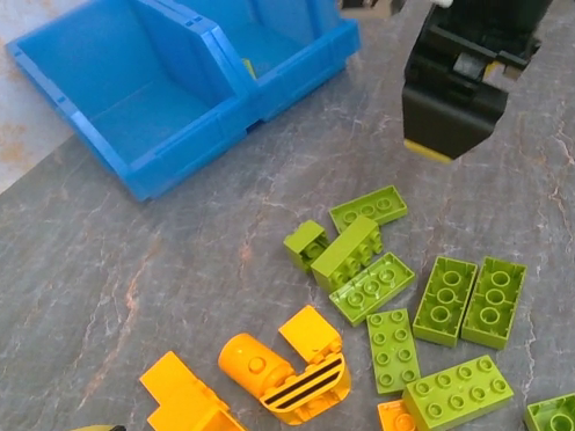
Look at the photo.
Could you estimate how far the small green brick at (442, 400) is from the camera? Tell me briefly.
That's 28.8 cm.

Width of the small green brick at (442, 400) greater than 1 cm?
yes

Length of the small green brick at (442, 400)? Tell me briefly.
Looks like 6.6 cm.

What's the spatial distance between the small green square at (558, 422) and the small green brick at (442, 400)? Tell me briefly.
Approximately 7.3 cm.

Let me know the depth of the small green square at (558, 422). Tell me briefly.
Close to 28.3 cm.

